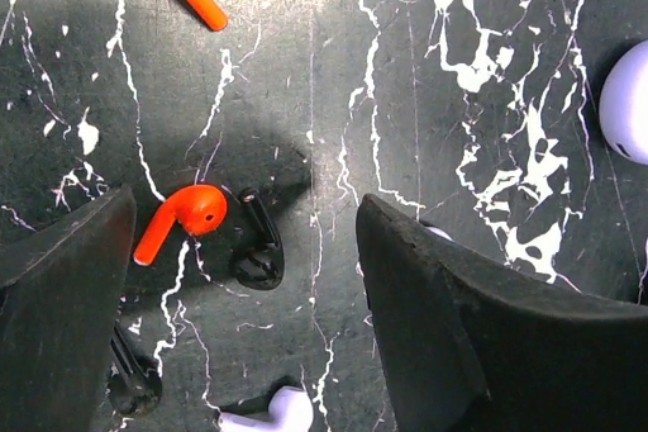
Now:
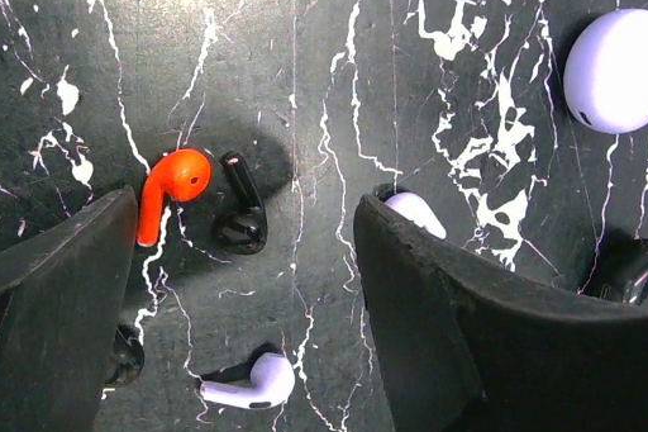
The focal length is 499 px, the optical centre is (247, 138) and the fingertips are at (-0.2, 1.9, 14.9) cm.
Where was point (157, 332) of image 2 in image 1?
[176, 363]
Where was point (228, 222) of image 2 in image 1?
[246, 257]
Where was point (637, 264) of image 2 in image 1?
out of view
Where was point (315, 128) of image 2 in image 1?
[334, 163]
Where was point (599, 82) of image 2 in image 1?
[637, 111]
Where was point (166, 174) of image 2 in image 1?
[180, 205]
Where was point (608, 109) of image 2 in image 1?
[647, 140]
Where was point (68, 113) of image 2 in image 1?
[89, 153]
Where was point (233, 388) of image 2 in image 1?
[251, 421]
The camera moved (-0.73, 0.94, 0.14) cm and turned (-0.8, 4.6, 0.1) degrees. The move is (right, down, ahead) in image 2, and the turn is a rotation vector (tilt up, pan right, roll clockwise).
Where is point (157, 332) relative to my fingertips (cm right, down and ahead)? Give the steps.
In image 1: (176, 363)
Lens distortion: small
With the camera's turn undone = (176, 363) rotated by (0.8, -4.6, -0.1) degrees = (136, 358)
Parallax in y = 358 - 332 = 26 px
Pixels from centre = 358 - 138 = 220 px
Depth = (focal length * move down - pixels from centre * move ahead) / parallax = (499 * 0.94 - 220 * 0.14) / 26 = (469.06 - 30.8) / 26 = 438.26 / 26 = 16.9 cm
Right of the camera = (x - centre x) * depth / focal length = (157 - 247) * 16.9 / 499 = -3.0 cm
Down from the camera = (y - centre y) * depth / focal length = (332 - 138) * 16.9 / 499 = 6.6 cm
From the fingertips = (right, down, depth) - fingertips = (-3.0, 6.6, 16.9) - (-0.2, 1.9, 14.9) = (-2.8, 4.7, 2.0) cm
Is that point where the fingertips would close? no
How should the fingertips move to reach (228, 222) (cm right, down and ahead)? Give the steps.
In image 1: (246, 257)
Lens distortion: small
With the camera's turn undone = (246, 257) rotated by (0.8, -4.6, -0.1) degrees = (206, 250)
Parallax in y = 250 - 222 = 28 px
Pixels from centre = 250 - 138 = 112 px
Depth = (focal length * move down - pixels from centre * move ahead) / parallax = (499 * 0.94 - 112 * 0.14) / 28 = (469.06 - 15.68) / 28 = 453.38 / 28 = 16.2 cm
Right of the camera = (x - centre x) * depth / focal length = (228 - 247) * 16.2 / 499 = -0.6 cm
Down from the camera = (y - centre y) * depth / focal length = (222 - 138) * 16.2 / 499 = 2.7 cm
From the fingertips = (right, down, depth) - fingertips = (-0.6, 2.7, 16.2) - (-0.2, 1.9, 14.9) = (-0.4, 0.8, 1.3) cm
Is that point where the fingertips would close? maybe
